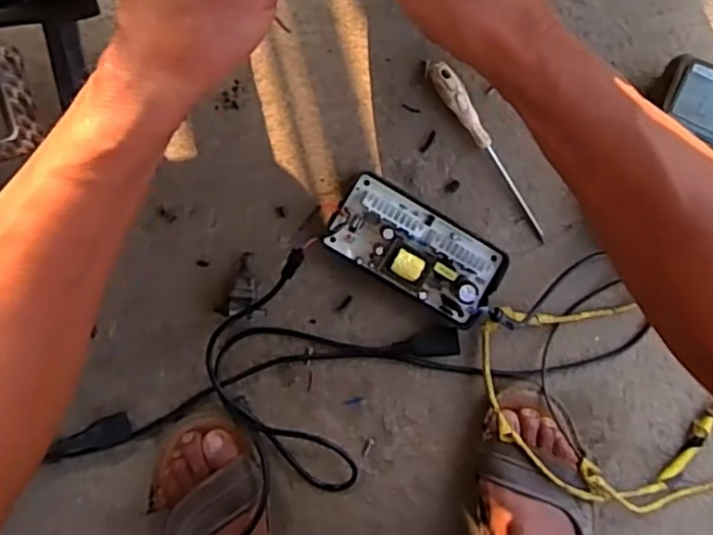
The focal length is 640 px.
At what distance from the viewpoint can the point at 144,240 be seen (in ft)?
2.020

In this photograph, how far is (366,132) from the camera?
2.006 feet

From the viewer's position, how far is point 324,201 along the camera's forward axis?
2.025 feet

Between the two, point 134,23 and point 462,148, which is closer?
point 134,23

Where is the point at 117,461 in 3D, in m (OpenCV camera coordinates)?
(-0.223, 0.175, 0.637)

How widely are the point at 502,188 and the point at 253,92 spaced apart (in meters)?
0.262

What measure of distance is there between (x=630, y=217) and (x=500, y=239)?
1.028 feet

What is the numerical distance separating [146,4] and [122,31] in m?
0.017

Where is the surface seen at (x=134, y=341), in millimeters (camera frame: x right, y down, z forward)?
(-210, 66, 629)

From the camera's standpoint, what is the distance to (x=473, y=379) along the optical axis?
0.645 m

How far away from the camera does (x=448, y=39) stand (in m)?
0.282

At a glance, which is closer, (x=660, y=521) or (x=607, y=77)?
(x=607, y=77)

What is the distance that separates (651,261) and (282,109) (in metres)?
0.388

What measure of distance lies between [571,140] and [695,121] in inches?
13.92

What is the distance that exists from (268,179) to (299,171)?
0.030 metres

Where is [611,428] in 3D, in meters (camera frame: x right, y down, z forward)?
(0.252, 0.154, 0.655)

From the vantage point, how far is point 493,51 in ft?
0.927

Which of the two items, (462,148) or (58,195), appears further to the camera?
(462,148)

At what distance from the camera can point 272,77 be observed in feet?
1.967

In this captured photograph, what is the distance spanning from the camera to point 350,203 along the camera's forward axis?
60.9 cm

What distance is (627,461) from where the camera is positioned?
2.160ft
